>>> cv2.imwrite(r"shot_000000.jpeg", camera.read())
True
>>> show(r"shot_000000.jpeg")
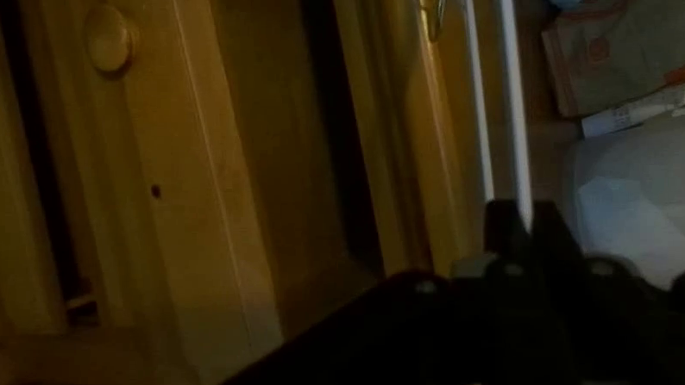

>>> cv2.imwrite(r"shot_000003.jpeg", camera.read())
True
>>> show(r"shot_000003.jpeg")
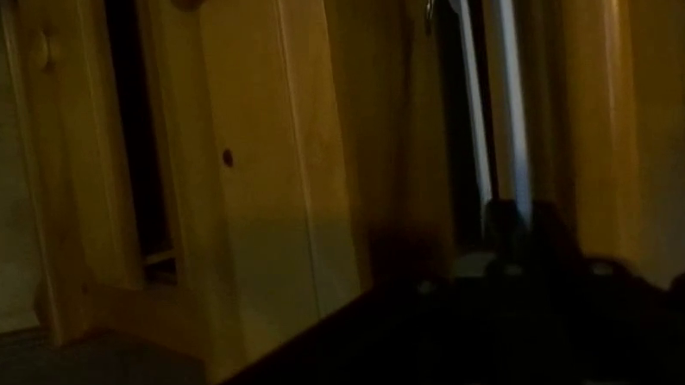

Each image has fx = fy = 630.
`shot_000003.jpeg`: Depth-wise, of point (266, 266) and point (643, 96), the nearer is point (643, 96).
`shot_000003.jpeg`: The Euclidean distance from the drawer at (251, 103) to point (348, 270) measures 10.2 cm.
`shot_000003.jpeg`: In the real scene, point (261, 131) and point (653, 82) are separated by 20.9 cm, point to point.
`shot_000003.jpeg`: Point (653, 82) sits 31.8 cm from the camera.
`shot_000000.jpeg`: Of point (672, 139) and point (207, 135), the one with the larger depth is point (672, 139).
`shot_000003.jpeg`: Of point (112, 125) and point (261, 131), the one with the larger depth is point (112, 125).
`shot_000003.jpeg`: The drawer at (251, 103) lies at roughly 33.9 cm from the camera.
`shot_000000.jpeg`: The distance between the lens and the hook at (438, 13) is 44.7 cm.
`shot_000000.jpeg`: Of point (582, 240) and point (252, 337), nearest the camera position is point (252, 337).
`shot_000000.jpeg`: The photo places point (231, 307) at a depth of 46.3 cm.
